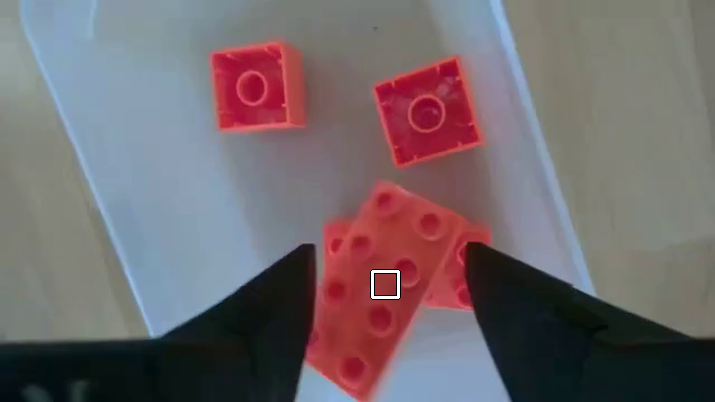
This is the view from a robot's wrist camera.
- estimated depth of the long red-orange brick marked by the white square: 0.120 m
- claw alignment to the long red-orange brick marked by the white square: 0.002 m to the left, then 0.012 m down
